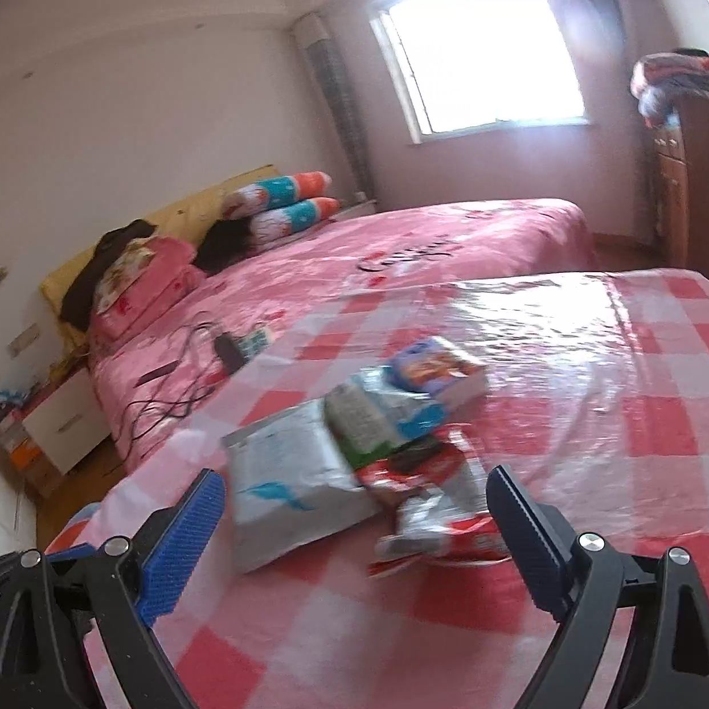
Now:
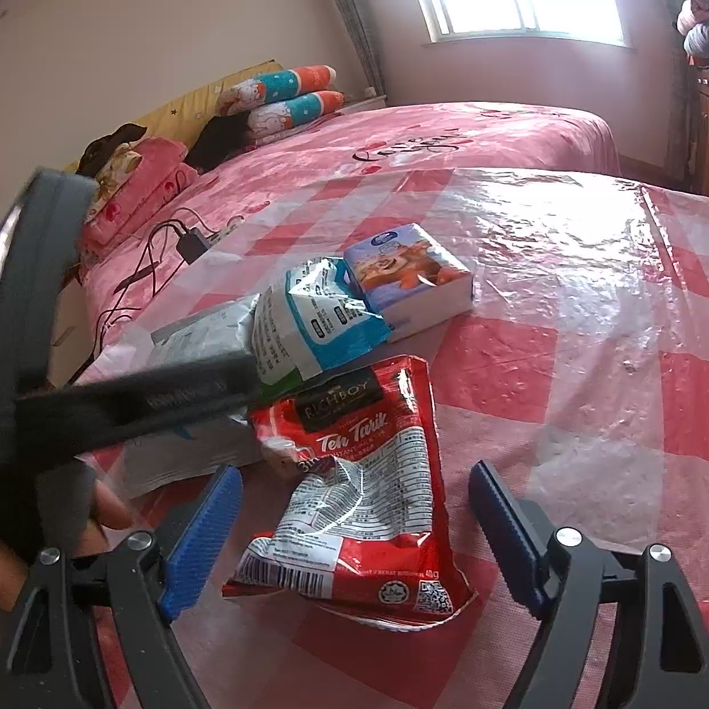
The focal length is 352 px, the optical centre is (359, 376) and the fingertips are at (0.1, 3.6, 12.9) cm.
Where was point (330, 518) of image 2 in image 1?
[431, 514]
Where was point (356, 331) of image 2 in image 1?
[424, 412]
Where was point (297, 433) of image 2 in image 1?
[396, 476]
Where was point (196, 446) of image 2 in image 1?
[313, 514]
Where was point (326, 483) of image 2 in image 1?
[422, 499]
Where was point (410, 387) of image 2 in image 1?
[465, 441]
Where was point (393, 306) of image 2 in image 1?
[440, 394]
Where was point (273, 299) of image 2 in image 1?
[353, 396]
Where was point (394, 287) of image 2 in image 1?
[436, 381]
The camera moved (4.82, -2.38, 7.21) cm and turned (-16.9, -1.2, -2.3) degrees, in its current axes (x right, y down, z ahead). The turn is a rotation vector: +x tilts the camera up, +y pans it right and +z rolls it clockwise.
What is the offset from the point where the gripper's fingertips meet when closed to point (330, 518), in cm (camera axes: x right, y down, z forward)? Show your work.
Match in image 1: (431, 514)
Lens distortion: small
Corrected for the turn = (431, 514) rotated by (16.9, 1.2, 2.3) degrees = (430, 407)
Parallax in y = 407 - 518 = -111 px
Pixels from centre = 407 - 376 = 31 px
Depth = (focal length * move down - pixels from centre * move ahead) / parallax = (352 * (-2.38) - 31 * 7.21) / (-111) = (-837.76 - 223.51) / (-111) = -1061.27 / (-111) = 9.6 cm
Right of the camera: about -0.9 cm
Down from the camera: about 4.1 cm
Offset = (right, down, depth) - fingertips = (-0.9, 4.1, 9.6) - (0.1, 3.6, 12.9) = (-1.0, 0.5, -3.3) cm
Is that point where the fingertips would close? maybe
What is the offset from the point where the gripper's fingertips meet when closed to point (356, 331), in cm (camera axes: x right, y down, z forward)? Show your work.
Match in image 1: (424, 412)
Lens distortion: small
Corrected for the turn = (424, 412) rotated by (16.9, 1.2, 2.3) degrees = (433, 310)
Parallax in x = 433 - 356 = 77 px
Pixels from centre = 433 - 359 = 74 px
Depth = (focal length * move right - pixels from centre * move ahead) / parallax = (352 * 4.82 - 74 * 7.21) / 77 = (1696.64 - 533.54) / 77 = 1163.1 / 77 = 15.1 cm
Right of the camera = (x - centre x) * depth / focal length = (356 - 359) * 15.1 / 352 = -0.1 cm
Down from the camera = (y - centre y) * depth / focal length = (331 - 376) * 15.1 / 352 = -1.9 cm
Offset = (right, down, depth) - fingertips = (-0.1, -1.9, 15.1) - (0.1, 3.6, 12.9) = (-0.2, -5.5, 2.2) cm
Is that point where the fingertips would close? no
